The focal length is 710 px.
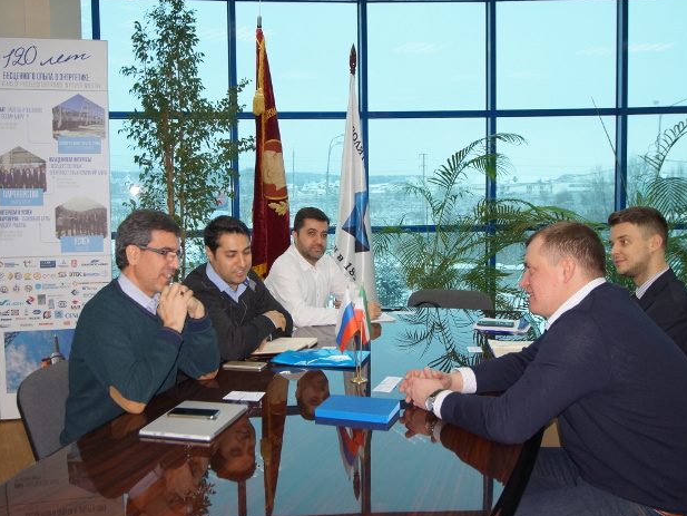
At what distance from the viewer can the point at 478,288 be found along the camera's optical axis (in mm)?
6395

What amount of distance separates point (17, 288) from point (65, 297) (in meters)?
0.30

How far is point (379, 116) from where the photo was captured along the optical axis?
275 inches

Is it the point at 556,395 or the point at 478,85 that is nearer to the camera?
the point at 556,395

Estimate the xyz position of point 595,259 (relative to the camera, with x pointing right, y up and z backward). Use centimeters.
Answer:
(72, 0, -206)

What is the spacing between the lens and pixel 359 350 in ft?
8.88

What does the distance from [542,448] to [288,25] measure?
5.40m

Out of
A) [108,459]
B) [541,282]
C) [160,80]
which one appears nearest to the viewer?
[108,459]

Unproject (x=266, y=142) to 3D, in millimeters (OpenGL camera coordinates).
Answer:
(-664, 1000, -6065)

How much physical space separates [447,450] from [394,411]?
0.27 m

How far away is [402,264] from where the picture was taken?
6641mm

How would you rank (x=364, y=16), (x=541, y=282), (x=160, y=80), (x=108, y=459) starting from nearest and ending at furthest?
(x=108, y=459)
(x=541, y=282)
(x=160, y=80)
(x=364, y=16)

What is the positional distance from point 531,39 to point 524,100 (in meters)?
0.60

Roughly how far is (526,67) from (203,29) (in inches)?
125

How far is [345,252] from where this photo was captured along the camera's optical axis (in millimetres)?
6173

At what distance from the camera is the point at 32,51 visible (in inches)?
173

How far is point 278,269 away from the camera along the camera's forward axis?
411cm

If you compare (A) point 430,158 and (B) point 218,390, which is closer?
(B) point 218,390

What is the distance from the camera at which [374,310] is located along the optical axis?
12.8 ft

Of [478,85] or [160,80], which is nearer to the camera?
[160,80]

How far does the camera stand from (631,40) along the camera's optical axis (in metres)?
6.92

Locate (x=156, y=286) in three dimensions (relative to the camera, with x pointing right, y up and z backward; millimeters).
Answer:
(-641, -99, -2395)

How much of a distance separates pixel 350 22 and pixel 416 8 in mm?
676
